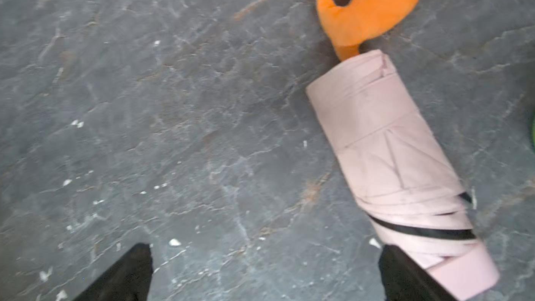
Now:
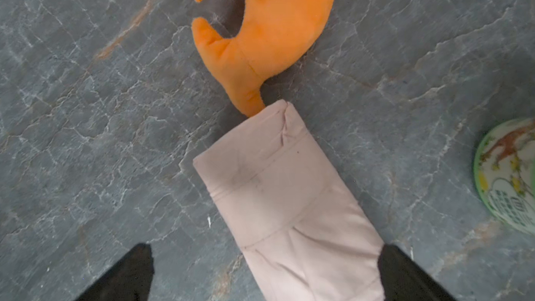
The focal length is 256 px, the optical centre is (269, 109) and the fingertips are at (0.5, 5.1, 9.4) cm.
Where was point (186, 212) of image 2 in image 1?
[287, 134]
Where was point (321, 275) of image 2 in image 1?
[409, 165]
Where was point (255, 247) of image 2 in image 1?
[355, 144]
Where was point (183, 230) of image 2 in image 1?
[284, 147]
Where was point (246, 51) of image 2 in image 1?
[356, 14]
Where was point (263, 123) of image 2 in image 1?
[367, 60]
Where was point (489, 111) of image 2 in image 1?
out of view
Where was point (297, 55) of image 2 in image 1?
[393, 21]
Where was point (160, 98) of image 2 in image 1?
[276, 51]
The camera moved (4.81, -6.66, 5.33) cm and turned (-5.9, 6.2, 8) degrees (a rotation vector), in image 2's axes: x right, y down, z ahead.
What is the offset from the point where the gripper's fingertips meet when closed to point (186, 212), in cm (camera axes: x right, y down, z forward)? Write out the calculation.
In image 1: (287, 134)
Lens distortion: small
With the camera's turn undone = (287, 134) rotated by (5.9, -6.2, -8) degrees = (261, 107)
Disparity in y = 107 - 212 = -105 px
Pixels from centre = 107 - 109 = -2 px
Depth = (focal length * move down - pixels from centre * move ahead) / disparity = (256 * (-6.66) - (-2) * 5.33) / (-105) = (-1704.96 - (-10.66)) / (-105) = -1694.3 / (-105) = 16.1 cm
Right of the camera ≈ -5.2 cm
Down from the camera ≈ 6.0 cm
From the fingertips = (right, down, depth) - fingertips = (-5.2, 6.0, 16.1) - (0.5, 5.1, 9.4) = (-5.7, 0.9, 6.7) cm
Is that point where the fingertips would close? no
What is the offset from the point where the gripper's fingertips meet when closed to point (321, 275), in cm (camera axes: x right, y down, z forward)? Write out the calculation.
In image 1: (409, 165)
Lens distortion: small
With the camera's turn undone = (409, 165) rotated by (5.9, -6.2, -8) degrees = (378, 119)
Disparity in y = 119 - 275 = -156 px
Pixels from centre = 119 - 109 = 10 px
Depth = (focal length * move down - pixels from centre * move ahead) / disparity = (256 * (-6.66) - 10 * 5.33) / (-156) = (-1704.96 - 53.3) / (-156) = -1758.26 / (-156) = 11.3 cm
Right of the camera ≈ 2.3 cm
Down from the camera ≈ 6.9 cm
From the fingertips = (right, down, depth) - fingertips = (2.3, 6.9, 11.3) - (0.5, 5.1, 9.4) = (1.8, 1.8, 1.9) cm
Is that point where the fingertips would close? no
